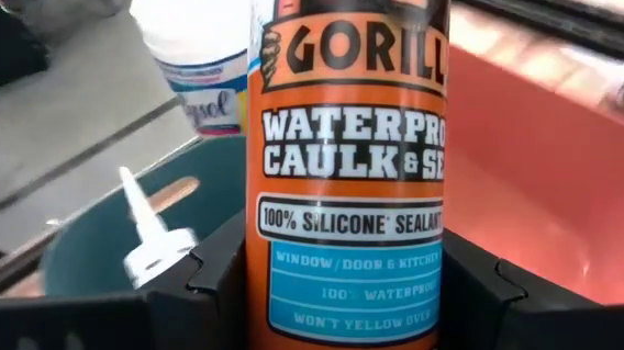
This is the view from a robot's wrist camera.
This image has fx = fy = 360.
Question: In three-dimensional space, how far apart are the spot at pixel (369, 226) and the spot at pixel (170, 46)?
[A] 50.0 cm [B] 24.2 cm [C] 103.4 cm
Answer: [B]

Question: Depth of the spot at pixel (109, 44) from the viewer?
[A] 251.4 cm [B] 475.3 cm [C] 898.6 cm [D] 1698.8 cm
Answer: [A]

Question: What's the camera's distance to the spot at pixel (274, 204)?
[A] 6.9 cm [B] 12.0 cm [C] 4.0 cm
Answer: [A]

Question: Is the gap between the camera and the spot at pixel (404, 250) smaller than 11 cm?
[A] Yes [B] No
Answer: [A]

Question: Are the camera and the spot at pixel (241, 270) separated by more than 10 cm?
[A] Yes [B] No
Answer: [B]

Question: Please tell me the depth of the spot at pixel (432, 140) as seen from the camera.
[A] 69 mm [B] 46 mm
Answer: [A]

